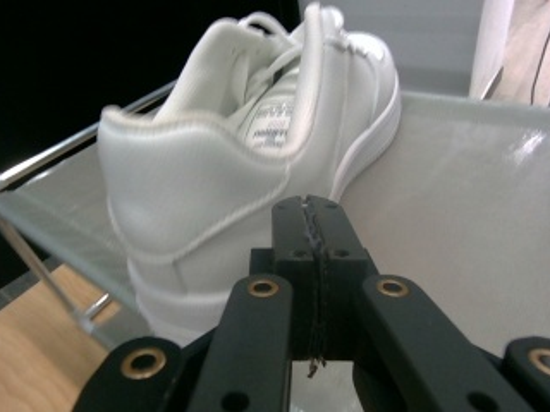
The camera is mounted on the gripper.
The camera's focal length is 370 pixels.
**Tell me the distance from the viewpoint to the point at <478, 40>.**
1.339 m.

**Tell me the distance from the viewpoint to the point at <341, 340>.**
0.080 m.

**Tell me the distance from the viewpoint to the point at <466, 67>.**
1.411 m.

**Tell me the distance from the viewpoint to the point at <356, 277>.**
0.080 m.

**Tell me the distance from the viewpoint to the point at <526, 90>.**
1.886 m.

